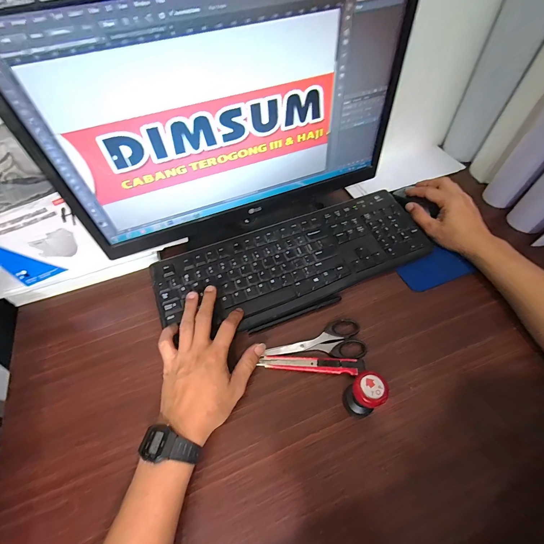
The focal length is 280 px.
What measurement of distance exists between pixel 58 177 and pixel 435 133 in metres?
0.727

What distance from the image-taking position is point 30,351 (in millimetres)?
404

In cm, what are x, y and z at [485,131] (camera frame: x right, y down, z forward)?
(41.5, -27.4, 55.3)

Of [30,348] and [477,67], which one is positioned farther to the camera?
[477,67]

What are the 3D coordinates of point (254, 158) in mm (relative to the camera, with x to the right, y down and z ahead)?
(-23, -150, 376)

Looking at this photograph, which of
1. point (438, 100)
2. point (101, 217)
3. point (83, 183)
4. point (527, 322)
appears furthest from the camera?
point (438, 100)

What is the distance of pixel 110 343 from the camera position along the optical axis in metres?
0.426

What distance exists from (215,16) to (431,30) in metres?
0.544

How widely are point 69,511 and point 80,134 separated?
0.389 metres

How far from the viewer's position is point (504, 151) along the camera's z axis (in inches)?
20.38

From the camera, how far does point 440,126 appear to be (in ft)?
2.080

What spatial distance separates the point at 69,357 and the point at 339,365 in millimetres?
373

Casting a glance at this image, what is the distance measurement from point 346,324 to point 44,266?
1.430 feet

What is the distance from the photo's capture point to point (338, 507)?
313 mm

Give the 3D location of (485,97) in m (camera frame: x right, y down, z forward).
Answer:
(0.398, -0.326, 0.530)

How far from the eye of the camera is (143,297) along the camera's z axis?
0.501m

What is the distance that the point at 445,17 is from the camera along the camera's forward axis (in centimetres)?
53.8

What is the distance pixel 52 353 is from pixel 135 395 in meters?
0.144

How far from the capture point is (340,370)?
0.366 meters

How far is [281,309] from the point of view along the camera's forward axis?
0.420 meters

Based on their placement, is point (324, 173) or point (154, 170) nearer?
point (154, 170)

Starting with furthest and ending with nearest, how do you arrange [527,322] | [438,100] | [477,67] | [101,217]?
1. [438,100]
2. [477,67]
3. [527,322]
4. [101,217]
